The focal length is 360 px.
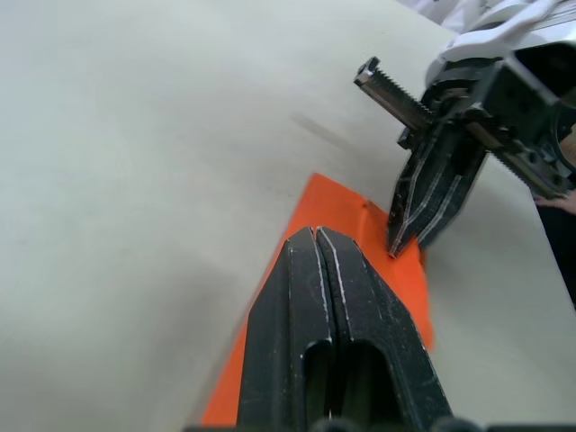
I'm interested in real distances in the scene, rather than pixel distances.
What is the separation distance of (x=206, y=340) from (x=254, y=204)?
0.217 ft

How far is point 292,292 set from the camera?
0.215 ft

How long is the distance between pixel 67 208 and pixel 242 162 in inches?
3.15

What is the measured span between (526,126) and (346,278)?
13.2cm

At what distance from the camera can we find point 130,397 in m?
0.10

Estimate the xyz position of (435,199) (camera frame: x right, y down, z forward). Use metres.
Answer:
(0.070, -0.007, 0.168)

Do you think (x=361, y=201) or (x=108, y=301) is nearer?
(x=108, y=301)

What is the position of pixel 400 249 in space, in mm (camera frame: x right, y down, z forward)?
(53, 17, 169)

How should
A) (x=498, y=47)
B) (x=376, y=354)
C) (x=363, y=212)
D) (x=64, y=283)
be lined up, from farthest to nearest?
(x=363, y=212) → (x=498, y=47) → (x=64, y=283) → (x=376, y=354)

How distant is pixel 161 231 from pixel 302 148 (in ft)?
0.33

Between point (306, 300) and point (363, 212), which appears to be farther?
point (363, 212)

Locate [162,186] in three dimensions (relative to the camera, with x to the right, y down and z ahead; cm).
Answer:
(-5.4, -1.2, 15.0)

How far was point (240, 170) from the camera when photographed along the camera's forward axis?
174mm

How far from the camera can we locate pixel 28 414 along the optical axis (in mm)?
88

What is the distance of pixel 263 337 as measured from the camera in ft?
0.20

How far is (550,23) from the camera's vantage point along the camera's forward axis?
13.3 cm

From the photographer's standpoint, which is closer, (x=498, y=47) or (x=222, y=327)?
(x=222, y=327)

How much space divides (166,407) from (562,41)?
0.581 feet

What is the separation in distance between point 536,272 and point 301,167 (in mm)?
155

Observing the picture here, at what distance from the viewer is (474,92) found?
154 millimetres

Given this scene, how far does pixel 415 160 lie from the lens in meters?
0.18

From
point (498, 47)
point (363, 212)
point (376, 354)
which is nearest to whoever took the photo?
point (376, 354)

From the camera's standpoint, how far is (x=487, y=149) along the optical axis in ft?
0.54
